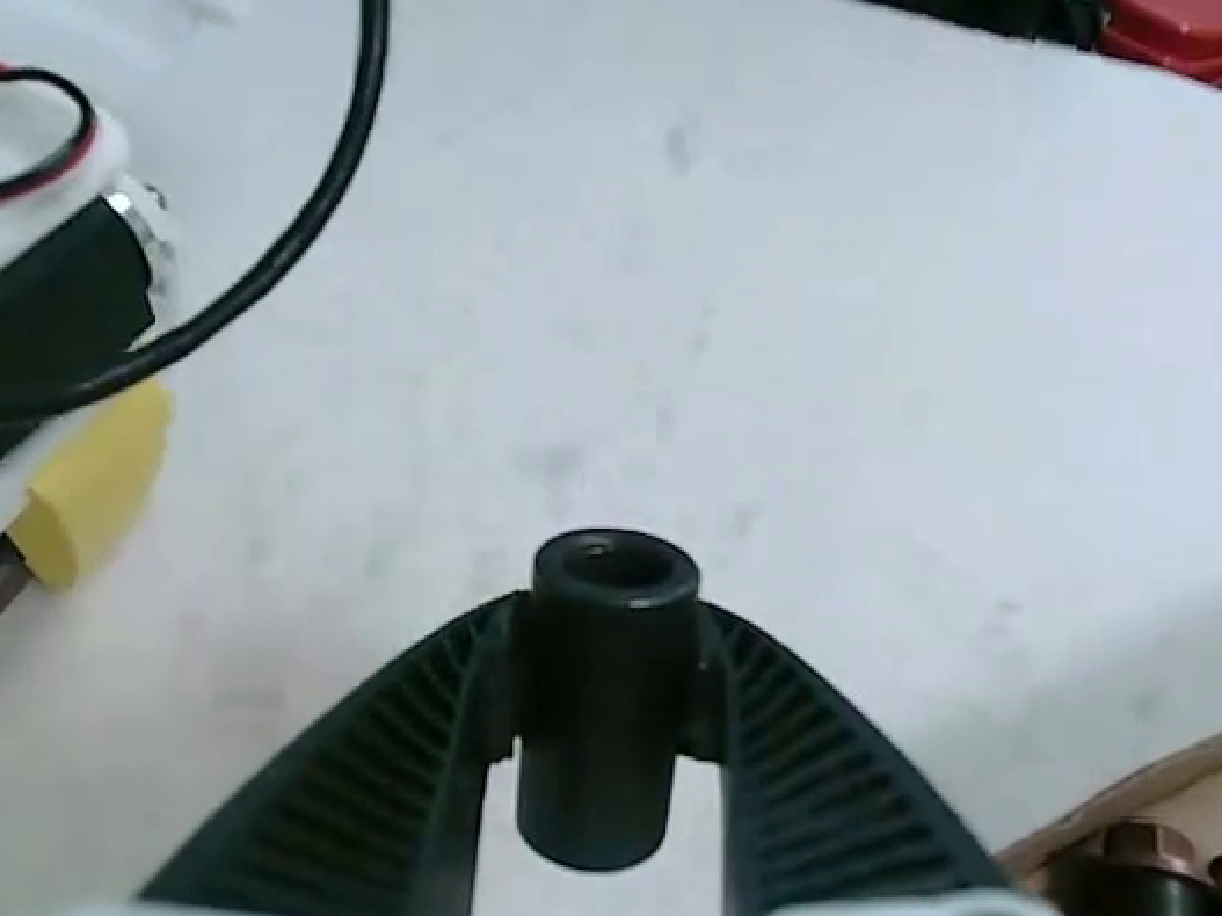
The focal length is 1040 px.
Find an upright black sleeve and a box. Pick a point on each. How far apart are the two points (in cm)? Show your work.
Upright black sleeve: at (613, 708), depth ≈ 12.0 cm
Box: at (1190, 798), depth ≈ 22.0 cm
Difference in the image plane ≈ 12.5 cm
Depth difference = 22.0 − 12.0 = 10.0 cm
Total distance = √(difference in the image plane² + depth difference²) = √(12.5² + 10.0²) = 16.0 cm
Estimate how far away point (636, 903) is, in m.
0.18
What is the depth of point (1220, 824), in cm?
21.7
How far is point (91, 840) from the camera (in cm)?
17.5
